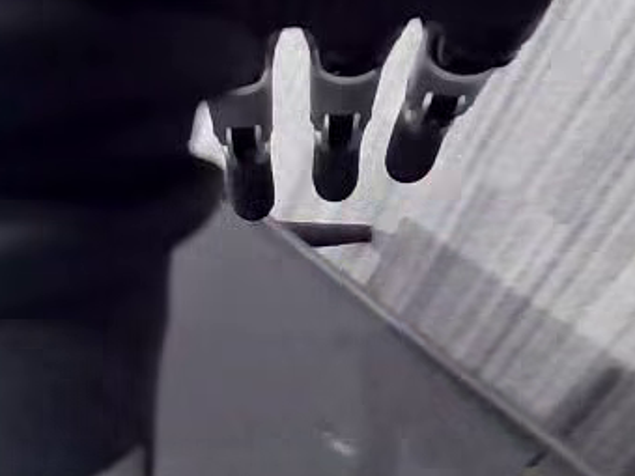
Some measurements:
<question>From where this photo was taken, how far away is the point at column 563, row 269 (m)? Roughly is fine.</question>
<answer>0.65 m</answer>
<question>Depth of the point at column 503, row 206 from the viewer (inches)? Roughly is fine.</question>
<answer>27 in</answer>
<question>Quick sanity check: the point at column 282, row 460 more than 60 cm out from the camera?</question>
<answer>no</answer>
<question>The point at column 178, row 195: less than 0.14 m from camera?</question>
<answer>yes</answer>
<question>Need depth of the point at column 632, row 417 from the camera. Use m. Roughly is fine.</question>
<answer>0.62 m</answer>
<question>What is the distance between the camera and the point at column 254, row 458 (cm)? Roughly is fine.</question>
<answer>29 cm</answer>
